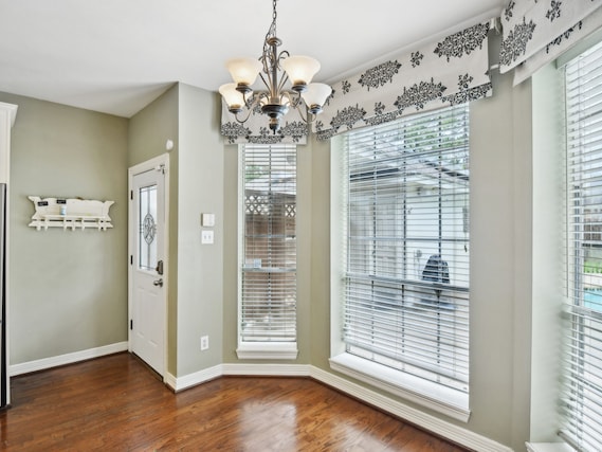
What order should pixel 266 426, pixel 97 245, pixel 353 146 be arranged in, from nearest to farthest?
pixel 266 426
pixel 353 146
pixel 97 245

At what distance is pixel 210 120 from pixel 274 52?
64.2 inches

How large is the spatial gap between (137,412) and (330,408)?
146 centimetres

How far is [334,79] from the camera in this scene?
280 cm

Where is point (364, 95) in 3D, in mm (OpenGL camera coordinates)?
(496, 1022, -2584)

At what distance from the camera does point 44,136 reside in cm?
322

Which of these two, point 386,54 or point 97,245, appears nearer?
point 386,54

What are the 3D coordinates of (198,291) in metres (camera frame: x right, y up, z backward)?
(-0.92, -0.58, -2.91)

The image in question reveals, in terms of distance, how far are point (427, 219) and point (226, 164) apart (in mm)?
1831

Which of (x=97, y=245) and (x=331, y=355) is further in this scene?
(x=97, y=245)

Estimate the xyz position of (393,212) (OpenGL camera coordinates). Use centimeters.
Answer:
(71, 11, -256)

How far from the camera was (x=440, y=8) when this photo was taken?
1.92 metres

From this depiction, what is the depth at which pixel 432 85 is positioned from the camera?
2.20 meters

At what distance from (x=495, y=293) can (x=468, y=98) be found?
121 cm

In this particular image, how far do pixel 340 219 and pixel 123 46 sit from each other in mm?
2091

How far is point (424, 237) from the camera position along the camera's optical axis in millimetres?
2381

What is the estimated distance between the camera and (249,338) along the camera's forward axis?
311cm

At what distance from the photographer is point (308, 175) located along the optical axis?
3.02 meters

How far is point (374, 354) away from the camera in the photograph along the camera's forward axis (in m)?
2.76

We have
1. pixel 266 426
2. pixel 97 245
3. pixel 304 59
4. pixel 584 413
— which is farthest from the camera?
pixel 97 245

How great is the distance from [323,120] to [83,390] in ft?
10.2

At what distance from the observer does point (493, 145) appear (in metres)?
2.00

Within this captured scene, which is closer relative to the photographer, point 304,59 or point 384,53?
point 304,59
